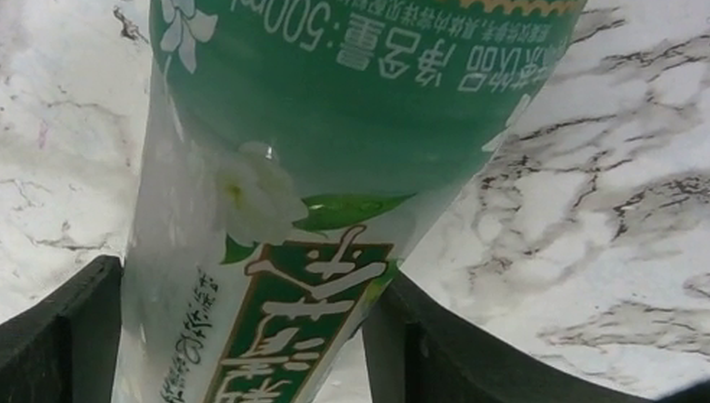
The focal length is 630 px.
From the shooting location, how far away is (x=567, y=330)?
7.56 inches

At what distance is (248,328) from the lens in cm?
11.1

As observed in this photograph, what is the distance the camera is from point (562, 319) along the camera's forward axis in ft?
0.62

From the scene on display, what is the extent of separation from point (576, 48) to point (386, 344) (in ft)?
0.25

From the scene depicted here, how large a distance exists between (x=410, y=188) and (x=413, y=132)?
1.1 centimetres

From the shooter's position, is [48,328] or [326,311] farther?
[326,311]

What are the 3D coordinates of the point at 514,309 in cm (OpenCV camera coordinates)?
(4.5, 3.1, 19.0)

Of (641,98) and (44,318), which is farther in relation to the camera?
(641,98)

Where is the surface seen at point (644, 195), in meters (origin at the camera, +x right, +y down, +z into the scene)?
(0.069, -0.002, 0.160)

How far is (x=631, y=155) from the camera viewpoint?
6.05 inches

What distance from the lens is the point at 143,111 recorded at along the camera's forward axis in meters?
0.16

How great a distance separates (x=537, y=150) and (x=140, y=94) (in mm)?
101

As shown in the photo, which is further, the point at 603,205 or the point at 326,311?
the point at 603,205

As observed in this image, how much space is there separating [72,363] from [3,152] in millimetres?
112

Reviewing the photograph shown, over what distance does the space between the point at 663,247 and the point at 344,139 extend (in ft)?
0.39

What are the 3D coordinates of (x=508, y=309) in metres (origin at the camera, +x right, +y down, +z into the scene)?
(0.044, 0.031, 0.191)

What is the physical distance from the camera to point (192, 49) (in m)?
0.08

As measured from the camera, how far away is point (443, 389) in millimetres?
80

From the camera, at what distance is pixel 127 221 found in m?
0.19

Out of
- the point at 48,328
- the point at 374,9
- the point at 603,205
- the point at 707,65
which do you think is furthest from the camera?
the point at 603,205

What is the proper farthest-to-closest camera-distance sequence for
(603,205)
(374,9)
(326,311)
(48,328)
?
1. (603,205)
2. (326,311)
3. (48,328)
4. (374,9)

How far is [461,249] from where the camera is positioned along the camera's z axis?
0.586ft

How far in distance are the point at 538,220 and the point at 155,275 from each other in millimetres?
101
